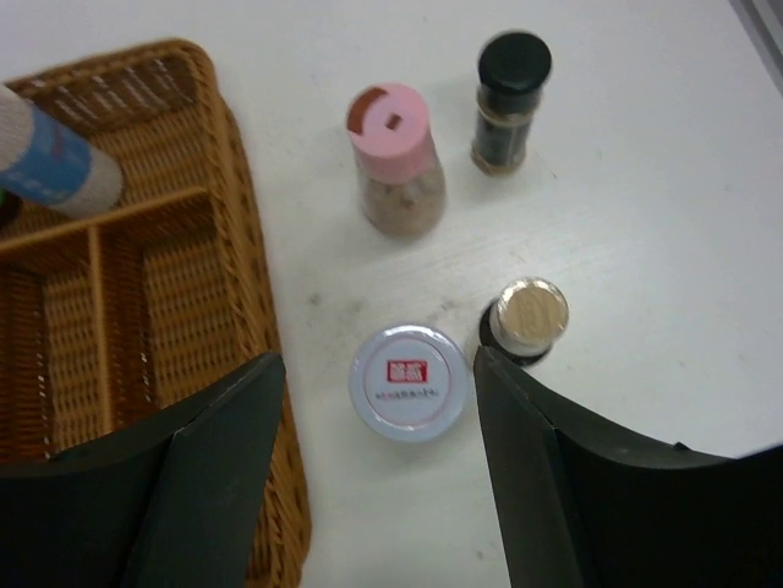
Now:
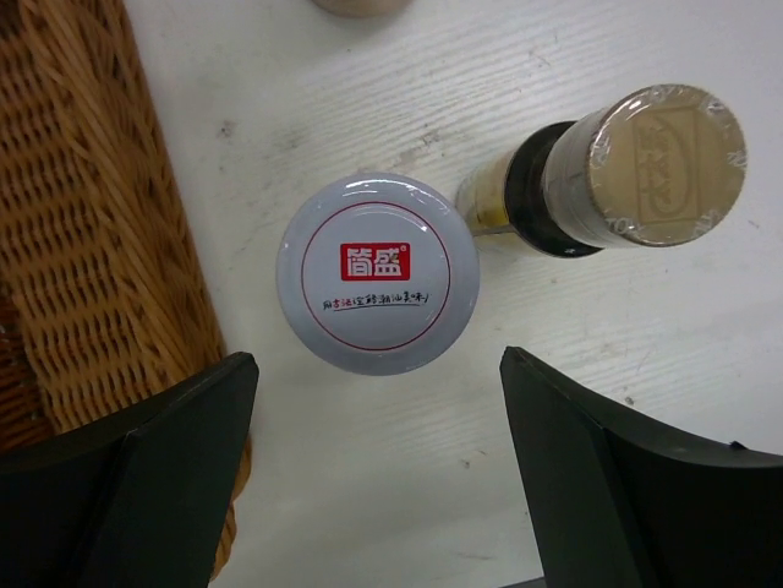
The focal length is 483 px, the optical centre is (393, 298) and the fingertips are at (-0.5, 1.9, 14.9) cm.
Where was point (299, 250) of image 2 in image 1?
[363, 365]
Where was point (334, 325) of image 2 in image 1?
[382, 409]
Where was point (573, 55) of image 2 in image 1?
[539, 255]
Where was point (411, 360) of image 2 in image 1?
[428, 433]
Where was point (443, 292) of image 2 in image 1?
[446, 390]
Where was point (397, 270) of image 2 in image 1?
[419, 376]
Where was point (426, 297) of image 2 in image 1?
[436, 392]
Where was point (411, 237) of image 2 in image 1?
[428, 357]
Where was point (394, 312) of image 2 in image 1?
[417, 402]
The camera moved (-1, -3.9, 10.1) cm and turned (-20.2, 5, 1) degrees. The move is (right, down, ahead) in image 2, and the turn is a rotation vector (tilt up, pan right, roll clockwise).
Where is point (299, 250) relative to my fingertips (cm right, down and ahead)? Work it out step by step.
In image 1: (363, 365)
Lens distortion: small
Corrected for the turn = (363, 365) rotated by (20.2, -5, -1) degrees = (319, 193)
Parallax in y = 193 - 250 = -57 px
Pixels from centre = 193 - 298 = -105 px
Depth = (focal length · move down - pixels from centre · move ahead) / parallax = (483 · (-3.9) - (-105) · 10.1) / (-57) = (-1883.7 - (-1060.5)) / (-57) = -823.2 / (-57) = 14.4 cm
Right of the camera = (x - centre x) · depth / focal length = (299 - 393) · 14.4 / 483 = -2.8 cm
Down from the camera = (y - centre y) · depth / focal length = (250 - 298) · 14.4 / 483 = -1.4 cm
Offset = (right, down, depth) - fingertips = (-2.8, -1.4, 14.4) - (-0.5, 1.9, 14.9) = (-2.3, -3.3, -0.5) cm
Is that point where the fingertips would close? no
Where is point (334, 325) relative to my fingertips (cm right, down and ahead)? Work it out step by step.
In image 1: (382, 409)
Lens distortion: small
Corrected for the turn = (382, 409) rotated by (20.2, -5, -1) degrees = (340, 237)
Parallax in y = 237 - 325 = -88 px
Pixels from centre = 237 - 298 = -61 px
Depth = (focal length · move down - pixels from centre · move ahead) / parallax = (483 · (-3.9) - (-61) · 10.1) / (-88) = (-1883.7 - (-616.1)) / (-88) = -1267.6 / (-88) = 14.4 cm
Right of the camera = (x - centre x) · depth / focal length = (334 - 393) · 14.4 / 483 = -1.8 cm
Down from the camera = (y - centre y) · depth / focal length = (325 - 298) · 14.4 / 483 = 0.8 cm
Offset = (right, down, depth) - fingertips = (-1.8, 0.8, 14.4) - (-0.5, 1.9, 14.9) = (-1.3, -1.1, -0.5) cm
Is that point where the fingertips would close? maybe
